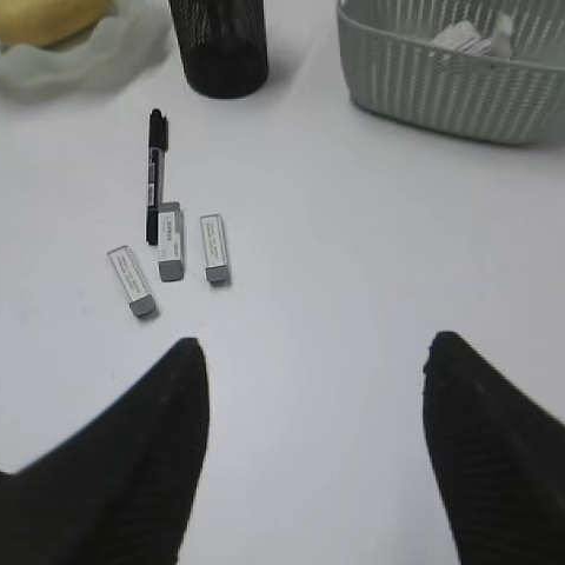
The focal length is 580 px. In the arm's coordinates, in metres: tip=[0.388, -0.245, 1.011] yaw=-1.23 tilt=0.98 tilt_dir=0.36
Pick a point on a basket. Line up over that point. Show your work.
Basket: pixel (467, 82)
Where the gripper would land: (323, 527)
Gap right in the image: about 0.111 m
Gap up in the image: about 0.296 m
Image right, in the arm's axes = (cos(yaw), sin(yaw)) = (cos(-1.23), sin(-1.23)) = (0.334, -0.942)
Image up, in the arm's axes = (-sin(yaw), cos(yaw)) = (0.942, 0.334)
Move = gap right * image right + gap up * image up = 0.111 * (0.334, -0.942) + 0.296 * (0.942, 0.334) = (0.316, -0.006) m
Target = tip + move = (0.388, -0.245) + (0.316, -0.006) = (0.704, -0.251) m
Distance to move = sqrt(0.316^2 + (-0.006)^2) = 0.316 m
Already lined up (within 0.02 m)? 0.316 >= 0.02, so no
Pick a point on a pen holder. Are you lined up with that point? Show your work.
Pen holder: pixel (221, 48)
Where the gripper would land: (323, 527)
Gap right in the image: about -0.077 m
Gap up in the image: about 0.351 m
Image right, in the arm's axes = (cos(yaw), sin(yaw)) = (cos(-1.23), sin(-1.23)) = (0.334, -0.942)
Image up, in the arm's axes = (-sin(yaw), cos(yaw)) = (0.942, 0.334)
Move = gap right * image right + gap up * image up = -0.077 * (0.334, -0.942) + 0.351 * (0.942, 0.334) = (0.305, 0.190) m
Target = tip + move = (0.388, -0.245) + (0.305, 0.190) = (0.693, -0.055) m
Distance to move = sqrt(0.305^2 + 0.190^2) = 0.359 m
Lined up (within 0.02 m)? 0.359 >= 0.02, so no
